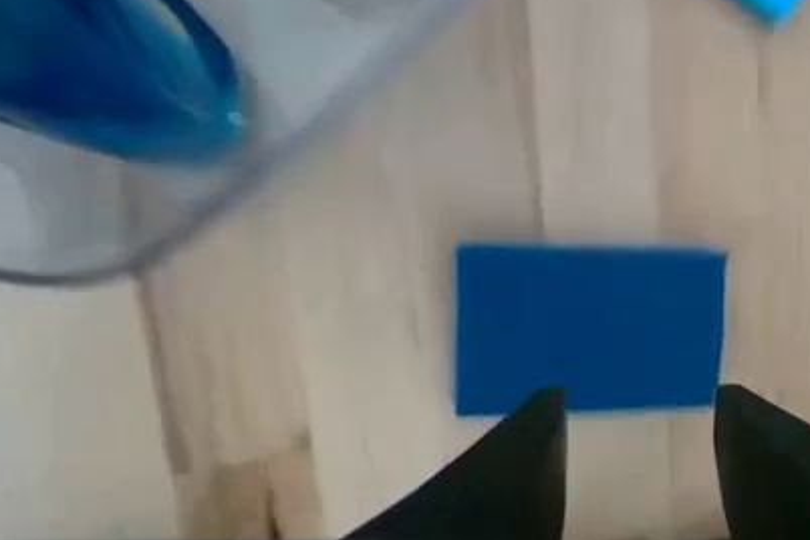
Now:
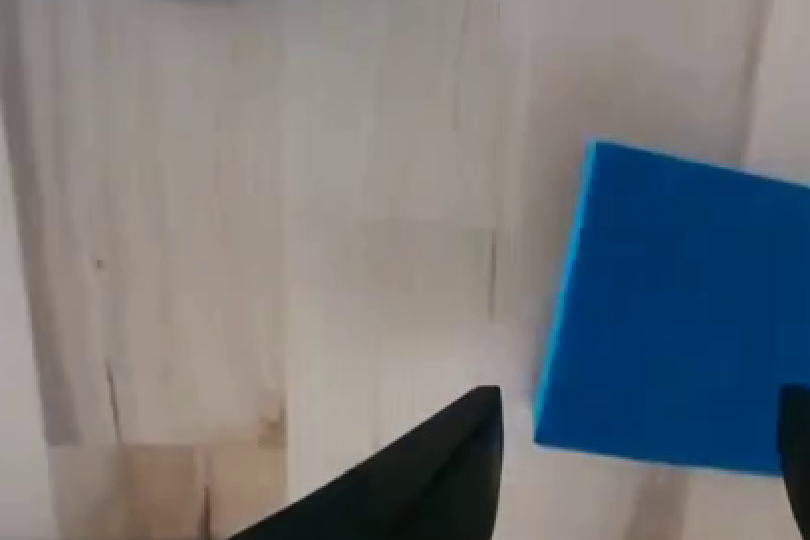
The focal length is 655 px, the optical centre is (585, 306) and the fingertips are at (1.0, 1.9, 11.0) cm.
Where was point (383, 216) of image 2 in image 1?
[349, 303]
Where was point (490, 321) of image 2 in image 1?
[417, 352]
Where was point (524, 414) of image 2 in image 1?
[448, 401]
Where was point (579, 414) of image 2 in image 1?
[485, 395]
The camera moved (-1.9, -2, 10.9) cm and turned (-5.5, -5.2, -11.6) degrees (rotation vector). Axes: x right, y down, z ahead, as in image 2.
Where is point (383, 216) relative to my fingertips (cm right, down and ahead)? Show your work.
In image 1: (349, 303)
Lens distortion: small
Corrected for the turn = (349, 303) rotated by (5.5, 5.2, 11.6) degrees = (424, 201)
Shift in x = 424 - 383 = 41 px
Pixels from centre = 424 - 585 = -161 px
Depth = (focal length · move right - pixels from centre · move ahead) / shift = (655 · (-1.9) - (-161) · 10.9) / 41 = (-1244.5 - (-1754.9)) / 41 = 510.4 / 41 = 12.4 cm
Right of the camera = (x - centre x) · depth / focal length = (383 - 585) · 12.4 / 655 = -3.8 cm
Down from the camera = (y - centre y) · depth / focal length = (216 - 306) · 12.4 / 655 = -1.7 cm
Offset = (right, down, depth) - fingertips = (-3.8, -1.7, 12.4) - (1.0, 1.9, 11.0) = (-4.8, -3.6, 1.4) cm
Between the fingers? no
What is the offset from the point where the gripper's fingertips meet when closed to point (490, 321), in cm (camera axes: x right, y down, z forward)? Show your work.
In image 1: (417, 352)
Lens distortion: small
Corrected for the turn = (417, 352) rotated by (5.5, 5.2, 11.6) degrees = (479, 261)
Shift in y = 261 - 321 = -60 px
Pixels from centre = 261 - 306 = -45 px
Depth = (focal length · move down - pixels from centre · move ahead) / shift = (655 · (-2) - (-45) · 10.9) / (-60) = (-1310 - (-490.5)) / (-60) = -819.5 / (-60) = 13.7 cm
Right of the camera = (x - centre x) · depth / focal length = (490 - 585) · 13.7 / 655 = -2.0 cm
Down from the camera = (y - centre y) · depth / focal length = (321 - 306) · 13.7 / 655 = 0.3 cm
Offset = (right, down, depth) - fingertips = (-2.0, 0.3, 13.7) - (1.0, 1.9, 11.0) = (-3.0, -1.6, 2.7) cm
Between the fingers? no
